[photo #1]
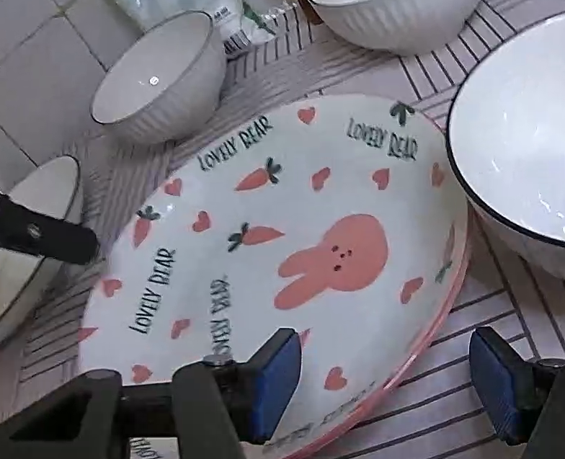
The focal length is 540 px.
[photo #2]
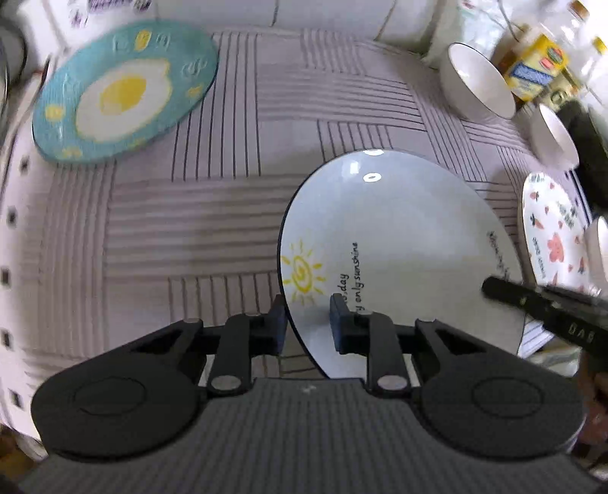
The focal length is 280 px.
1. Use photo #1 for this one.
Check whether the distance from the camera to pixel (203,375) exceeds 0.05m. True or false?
True.
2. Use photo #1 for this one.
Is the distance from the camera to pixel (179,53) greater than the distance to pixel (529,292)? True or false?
True.
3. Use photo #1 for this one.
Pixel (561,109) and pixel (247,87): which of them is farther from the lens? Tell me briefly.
Pixel (247,87) is further away.
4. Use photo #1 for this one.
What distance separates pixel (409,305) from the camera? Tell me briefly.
The camera is 0.205m from pixel (409,305).
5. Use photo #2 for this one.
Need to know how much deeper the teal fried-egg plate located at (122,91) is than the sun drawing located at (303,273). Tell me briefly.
Something like 0.057m.
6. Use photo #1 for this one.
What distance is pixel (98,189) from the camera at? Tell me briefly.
I'd say 0.454m.
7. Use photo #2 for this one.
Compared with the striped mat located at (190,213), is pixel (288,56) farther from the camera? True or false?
True.
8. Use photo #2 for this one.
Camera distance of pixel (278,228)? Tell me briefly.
Roughly 0.211m from the viewpoint.
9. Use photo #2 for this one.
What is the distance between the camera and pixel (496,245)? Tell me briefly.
Around 0.195m.
